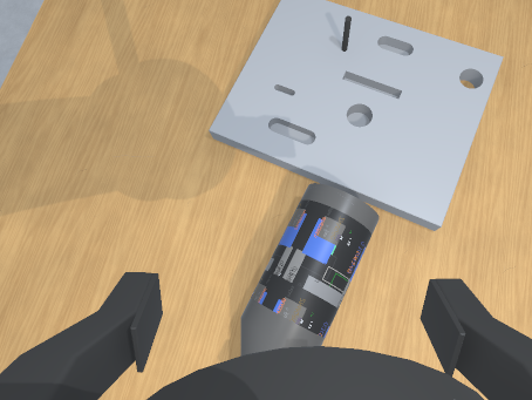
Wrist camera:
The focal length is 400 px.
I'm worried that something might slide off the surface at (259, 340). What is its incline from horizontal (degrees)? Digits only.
34
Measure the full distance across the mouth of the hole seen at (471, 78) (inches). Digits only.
0.8
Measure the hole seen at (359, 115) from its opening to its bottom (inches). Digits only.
0.7
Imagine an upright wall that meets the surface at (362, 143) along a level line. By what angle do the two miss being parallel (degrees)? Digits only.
90
